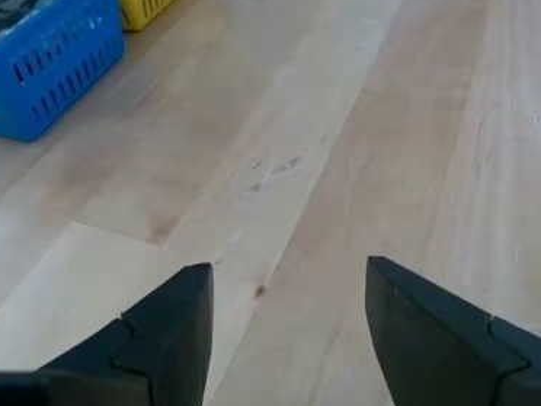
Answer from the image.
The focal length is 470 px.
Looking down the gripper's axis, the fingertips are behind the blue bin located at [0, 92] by 0.132 m.
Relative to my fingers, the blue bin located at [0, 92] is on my left.
